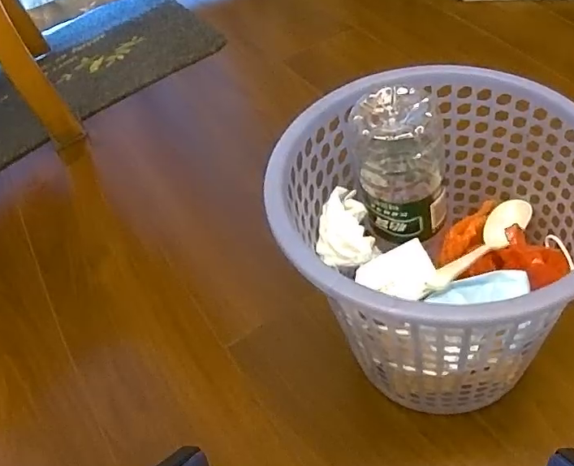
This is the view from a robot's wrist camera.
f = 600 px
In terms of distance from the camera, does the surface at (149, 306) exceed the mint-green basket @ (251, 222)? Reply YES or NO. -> I don't see any mint-green basket in this image.
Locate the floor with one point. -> (135, 334)
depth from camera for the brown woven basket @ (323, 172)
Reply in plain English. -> I don't see a brown woven basket.
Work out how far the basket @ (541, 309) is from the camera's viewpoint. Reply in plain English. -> The camera is 306 mm from the basket @ (541, 309).
